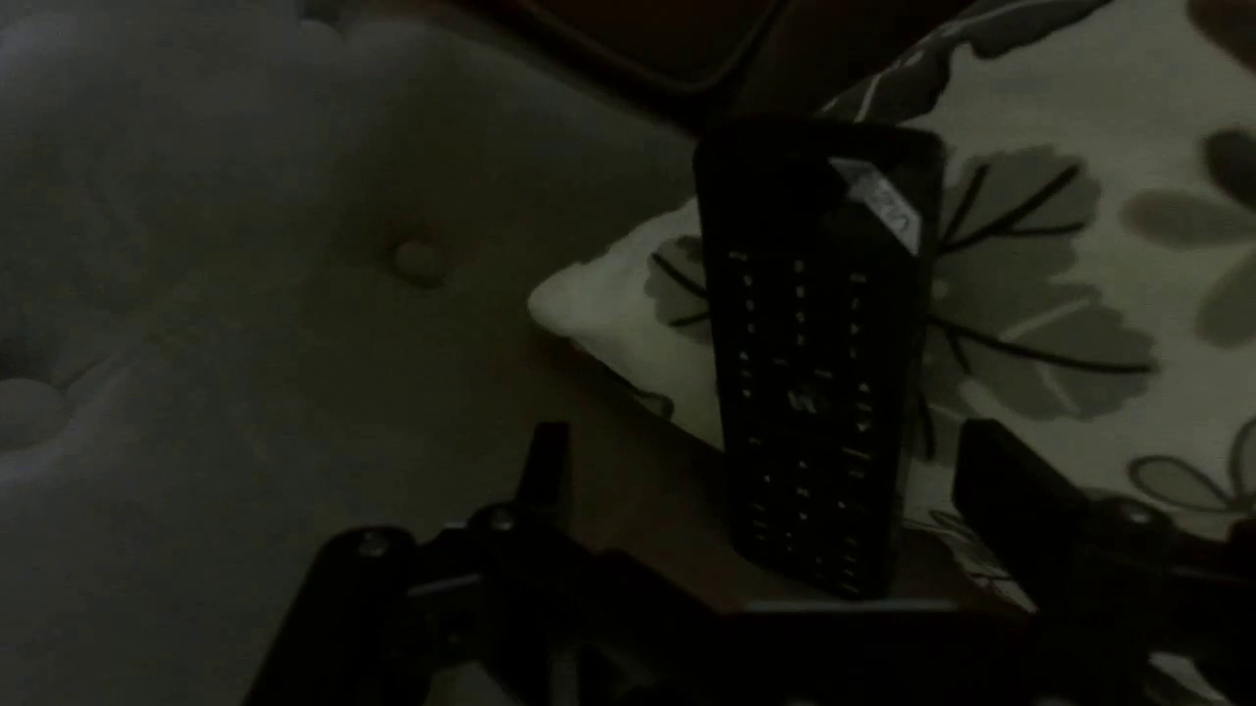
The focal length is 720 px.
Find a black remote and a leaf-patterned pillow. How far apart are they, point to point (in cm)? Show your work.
Black remote: at (820, 362), depth ≈ 19.1 cm
Leaf-patterned pillow: at (1061, 293), depth ≈ 18.0 cm
Gap in the image plane ≈ 6.0 cm
Depth gap = 19.1 - 18.0 = 1.1 cm
Total distance = √(gap in the image plane² + depth gap²) = √(6.0² + 1.1²) = 6.1 cm
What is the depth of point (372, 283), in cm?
26.5
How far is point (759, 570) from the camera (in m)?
0.27
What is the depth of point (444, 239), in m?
0.29
